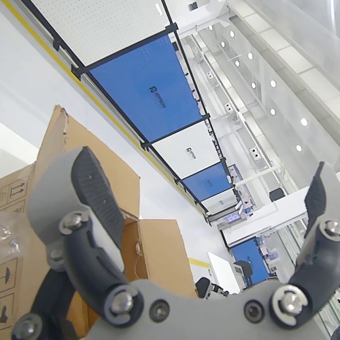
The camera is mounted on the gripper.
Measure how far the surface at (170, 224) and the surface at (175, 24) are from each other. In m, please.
Roughly 2.21 metres
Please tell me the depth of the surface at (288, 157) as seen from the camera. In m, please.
Roughly 8.20 metres
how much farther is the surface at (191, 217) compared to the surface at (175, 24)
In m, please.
Roughly 2.45 metres
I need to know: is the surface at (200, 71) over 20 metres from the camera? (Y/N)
N
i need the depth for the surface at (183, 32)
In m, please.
Roughly 8.92 metres
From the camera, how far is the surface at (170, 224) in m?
Roughly 0.68 metres
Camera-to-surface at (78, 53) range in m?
Roughly 2.27 metres
